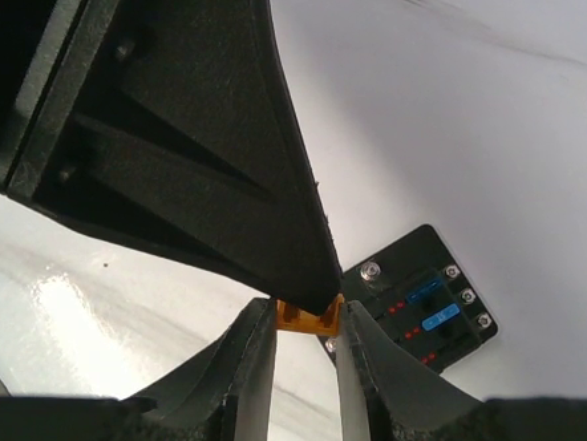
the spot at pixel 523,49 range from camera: 30 centimeters.
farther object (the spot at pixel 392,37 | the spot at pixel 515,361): The spot at pixel 392,37.
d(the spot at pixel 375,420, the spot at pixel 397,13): 30 centimeters.
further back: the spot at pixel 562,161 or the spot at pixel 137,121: The spot at pixel 562,161.
